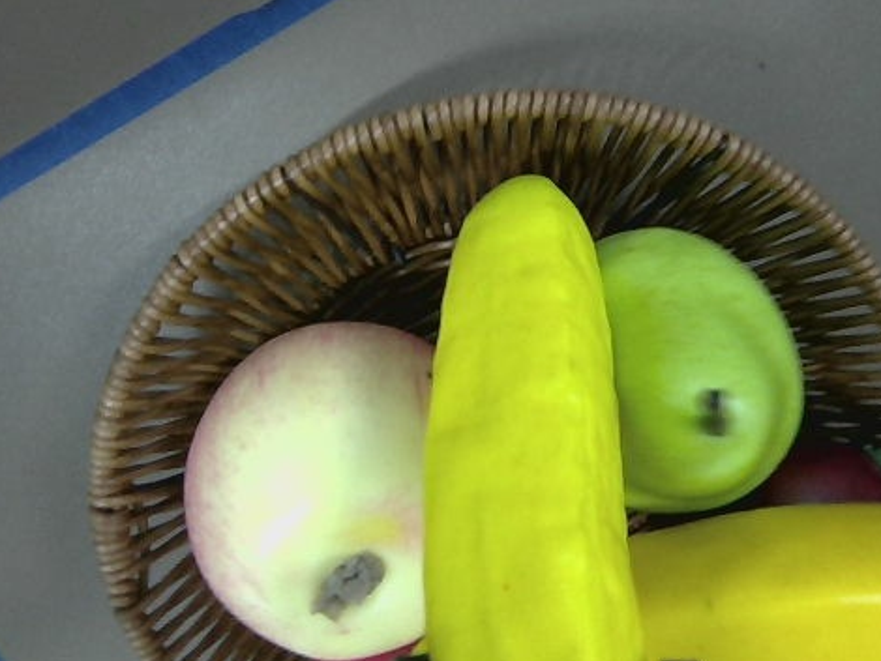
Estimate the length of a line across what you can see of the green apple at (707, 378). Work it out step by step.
Real span ≈ 6.7 cm
Edges: (690, 233), (722, 505)
Span in pixels = √((722 - 690)² + (505 - 233)²) = 274 px
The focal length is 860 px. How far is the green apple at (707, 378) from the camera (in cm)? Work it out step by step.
Distance = focal length · real span / span in pixels = 860 · 6.7 / 274 = 21.0 cm
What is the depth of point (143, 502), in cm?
24.9
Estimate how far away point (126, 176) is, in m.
0.27
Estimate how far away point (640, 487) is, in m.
0.21
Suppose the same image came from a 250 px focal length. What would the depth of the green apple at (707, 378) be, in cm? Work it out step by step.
Distance = focal length · real span / span in pixels = 250 · 6.7 / 274 = 6.1 cm
